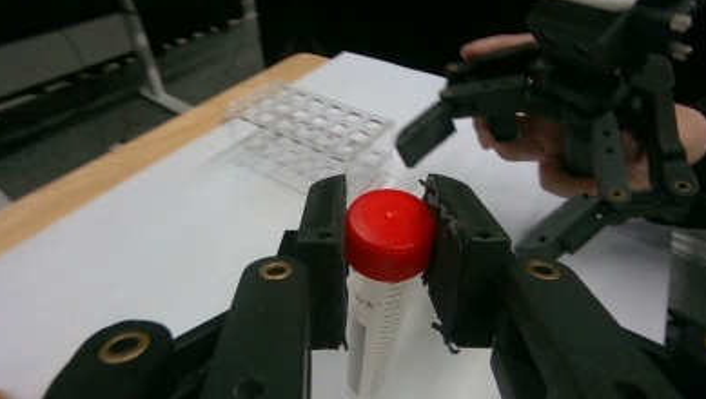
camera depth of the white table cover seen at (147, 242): 362 mm
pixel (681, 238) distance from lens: 1222 mm
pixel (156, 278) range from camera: 333 mm
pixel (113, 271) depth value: 338 mm
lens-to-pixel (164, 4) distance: 2098 mm
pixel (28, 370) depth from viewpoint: 273 mm
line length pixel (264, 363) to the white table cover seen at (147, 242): 360 mm
